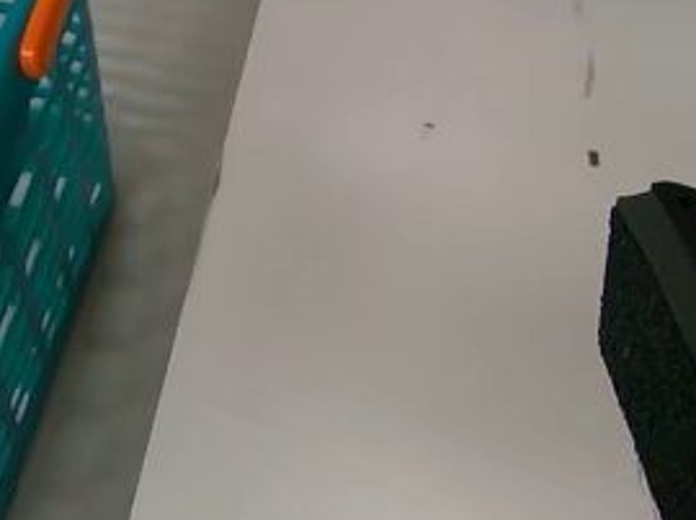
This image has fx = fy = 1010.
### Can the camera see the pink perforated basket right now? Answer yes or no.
no

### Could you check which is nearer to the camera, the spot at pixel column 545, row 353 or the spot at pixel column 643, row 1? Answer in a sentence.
Between the spot at pixel column 545, row 353 and the spot at pixel column 643, row 1, the one more in the foreground is the spot at pixel column 545, row 353.

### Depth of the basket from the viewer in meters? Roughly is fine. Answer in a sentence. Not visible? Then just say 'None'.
The picture puts the basket at a depth of 0.32 meters.

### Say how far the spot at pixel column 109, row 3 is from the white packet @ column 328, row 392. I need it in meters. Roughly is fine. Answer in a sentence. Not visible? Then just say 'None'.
None

